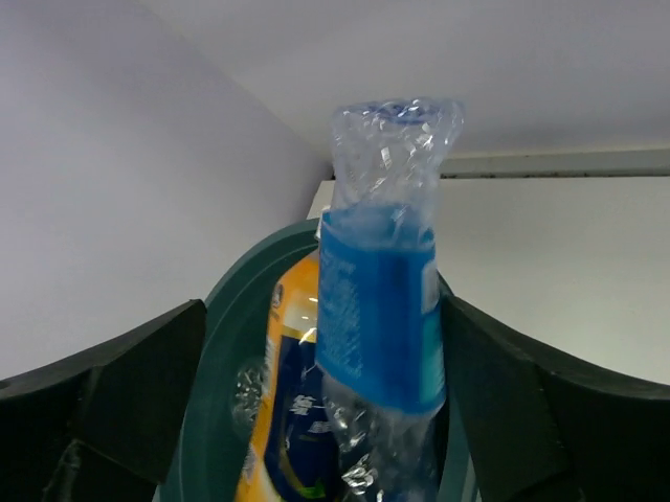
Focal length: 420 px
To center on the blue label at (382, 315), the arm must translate right.
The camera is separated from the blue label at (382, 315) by 0.137 m.
